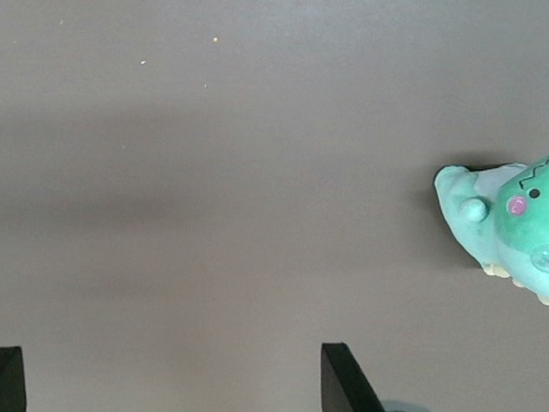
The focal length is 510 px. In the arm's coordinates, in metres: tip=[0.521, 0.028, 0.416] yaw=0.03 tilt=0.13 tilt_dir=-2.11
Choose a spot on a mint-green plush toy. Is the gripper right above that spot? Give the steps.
Mint-green plush toy: pixel (535, 223)
Spot straight below the gripper: (220, 139)
Offset right in the picture ≈ 0.266 m
Offset up in the picture ≈ -0.043 m
Picture right, in the arm's axes = (cos(yaw), sin(yaw)) = (cos(0.03), sin(0.03)) = (1.000, 0.030)
Picture up, in the arm's axes = (-sin(yaw), cos(yaw)) = (-0.030, 1.000)
Move = offset right × picture right + offset up × picture up = 0.266 × (1.000, 0.030) + (-0.043) × (-0.030, 1.000) = (0.267, -0.035) m
Target = tip + move = (0.521, 0.028) + (0.267, -0.035) = (0.788, -0.007) m
Distance to move = √(0.267² + (-0.035)²) = 0.269 m
Lined up (within 0.02 m)? 0.269 ≥ 0.02, so no
